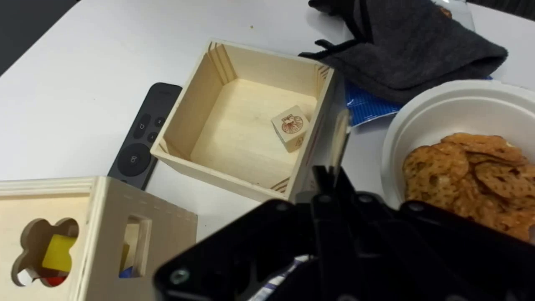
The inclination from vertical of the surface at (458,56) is 68°.
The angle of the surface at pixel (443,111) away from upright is 19°.
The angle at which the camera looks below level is 67°.
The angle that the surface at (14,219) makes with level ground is 3°.
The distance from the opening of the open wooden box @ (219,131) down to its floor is 58 mm.
